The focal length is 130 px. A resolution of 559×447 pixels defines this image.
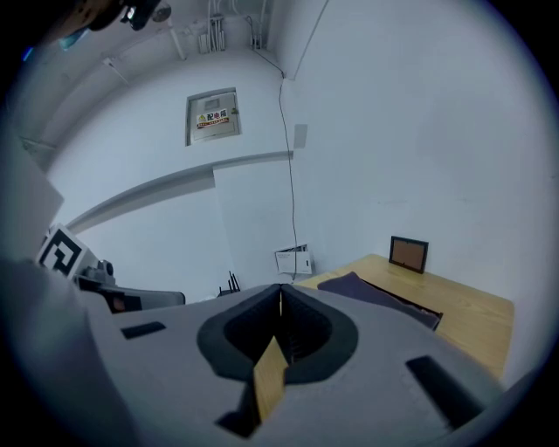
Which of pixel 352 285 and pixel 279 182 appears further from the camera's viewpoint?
pixel 279 182

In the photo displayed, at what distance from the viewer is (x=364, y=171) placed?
51.2 cm

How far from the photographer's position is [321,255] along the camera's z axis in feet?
3.35

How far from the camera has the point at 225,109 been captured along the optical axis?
0.91m

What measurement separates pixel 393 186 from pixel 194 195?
51.76 inches

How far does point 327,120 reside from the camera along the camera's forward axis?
63.5cm

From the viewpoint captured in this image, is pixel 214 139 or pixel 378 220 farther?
pixel 214 139

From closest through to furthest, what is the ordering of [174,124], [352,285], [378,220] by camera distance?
[352,285], [378,220], [174,124]

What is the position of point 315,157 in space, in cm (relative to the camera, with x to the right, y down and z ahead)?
(25.5, -44.2, 87.3)

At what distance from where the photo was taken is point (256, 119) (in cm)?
92.6

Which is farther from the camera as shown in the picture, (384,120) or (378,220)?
(378,220)

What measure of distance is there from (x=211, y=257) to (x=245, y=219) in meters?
0.47

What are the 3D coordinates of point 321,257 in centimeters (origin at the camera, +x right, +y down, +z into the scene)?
(34.2, 31.6, 102.3)

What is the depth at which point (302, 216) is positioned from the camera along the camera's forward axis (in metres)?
1.09

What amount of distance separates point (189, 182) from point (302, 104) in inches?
44.30

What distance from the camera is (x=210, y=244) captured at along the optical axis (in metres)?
1.05

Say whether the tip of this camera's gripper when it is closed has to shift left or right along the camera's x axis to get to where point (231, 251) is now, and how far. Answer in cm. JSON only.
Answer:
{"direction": "left", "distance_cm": 38.5}

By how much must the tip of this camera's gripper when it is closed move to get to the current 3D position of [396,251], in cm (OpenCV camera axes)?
(46.7, 7.2, 30.4)

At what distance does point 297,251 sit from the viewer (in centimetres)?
100.1

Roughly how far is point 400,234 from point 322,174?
59.6 cm

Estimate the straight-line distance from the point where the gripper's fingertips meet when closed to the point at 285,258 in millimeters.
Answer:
981

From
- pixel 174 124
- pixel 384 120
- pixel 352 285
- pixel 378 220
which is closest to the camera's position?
pixel 352 285

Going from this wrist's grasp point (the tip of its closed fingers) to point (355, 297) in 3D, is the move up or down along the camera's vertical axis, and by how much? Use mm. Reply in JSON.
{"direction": "down", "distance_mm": 118}

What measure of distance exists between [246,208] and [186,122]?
3.086 feet

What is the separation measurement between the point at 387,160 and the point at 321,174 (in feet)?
1.58

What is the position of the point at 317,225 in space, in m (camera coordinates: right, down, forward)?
(0.298, 0.051, 1.022)

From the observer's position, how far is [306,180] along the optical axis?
105.2 cm
